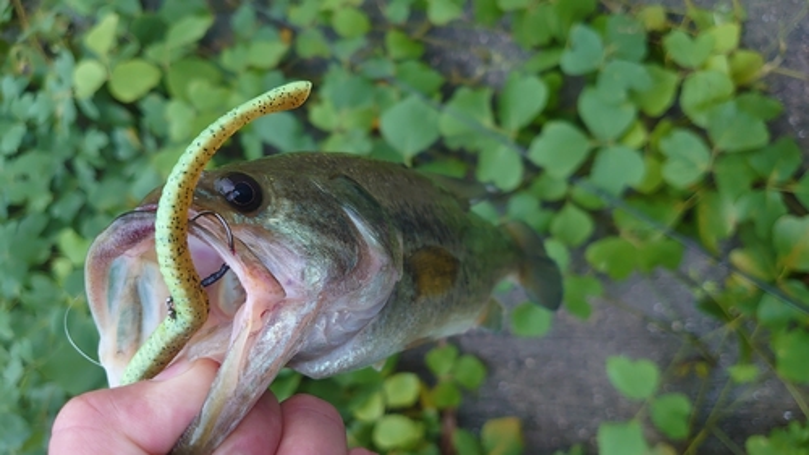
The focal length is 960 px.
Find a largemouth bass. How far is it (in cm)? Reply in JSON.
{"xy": [309, 272], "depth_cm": 26.2}
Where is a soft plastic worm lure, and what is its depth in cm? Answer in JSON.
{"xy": [177, 233], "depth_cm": 23.1}
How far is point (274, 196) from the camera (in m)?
0.267
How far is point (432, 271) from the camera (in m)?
0.319
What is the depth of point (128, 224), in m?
0.248
